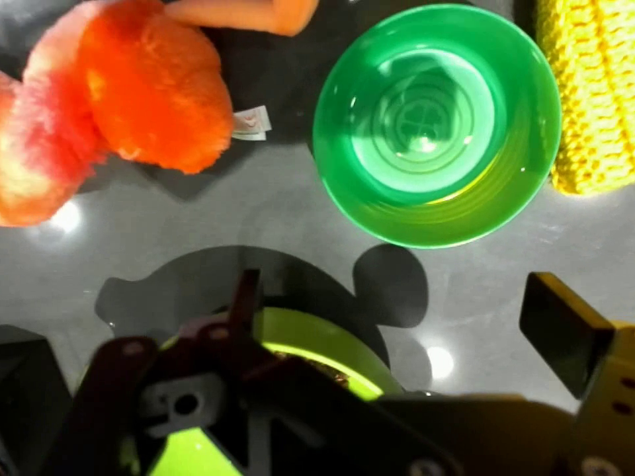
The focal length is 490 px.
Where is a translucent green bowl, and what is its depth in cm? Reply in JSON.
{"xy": [437, 231], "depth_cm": 27.0}
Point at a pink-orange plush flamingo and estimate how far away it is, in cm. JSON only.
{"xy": [153, 86], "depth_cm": 22.2}
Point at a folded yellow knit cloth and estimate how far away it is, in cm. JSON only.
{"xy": [629, 93], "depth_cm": 22.7}
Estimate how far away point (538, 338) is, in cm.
15.1
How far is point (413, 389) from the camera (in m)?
0.350
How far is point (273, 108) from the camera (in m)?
0.287
